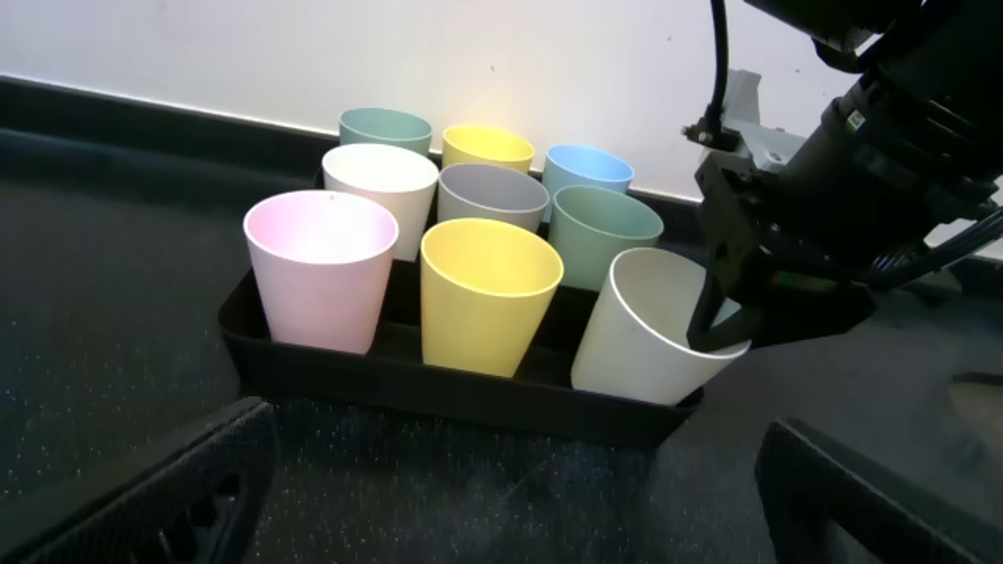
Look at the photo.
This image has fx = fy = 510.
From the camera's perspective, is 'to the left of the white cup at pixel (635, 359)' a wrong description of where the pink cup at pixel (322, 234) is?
No.
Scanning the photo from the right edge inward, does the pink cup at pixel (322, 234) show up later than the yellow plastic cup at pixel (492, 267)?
Yes.
